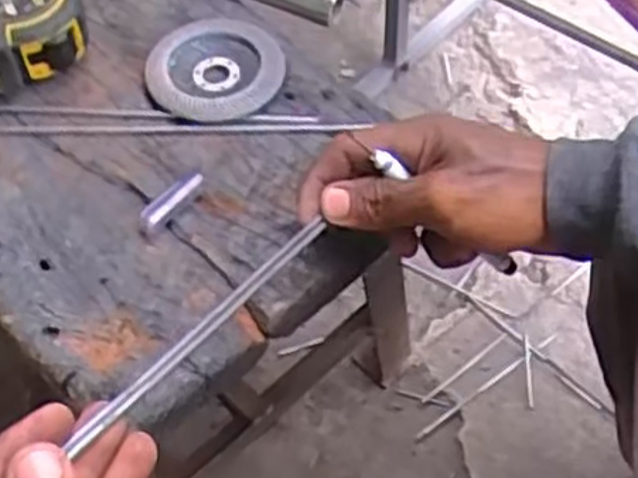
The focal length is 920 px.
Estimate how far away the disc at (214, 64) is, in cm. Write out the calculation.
Endpoints: (144, 70), (287, 70)
Physical span ~ 8.6 cm
Span in pixels = 287 - 144 = 143 px
Depth = focal length * physical span / span in pixels = 920 * 8.6 / 143 = 55.3 cm
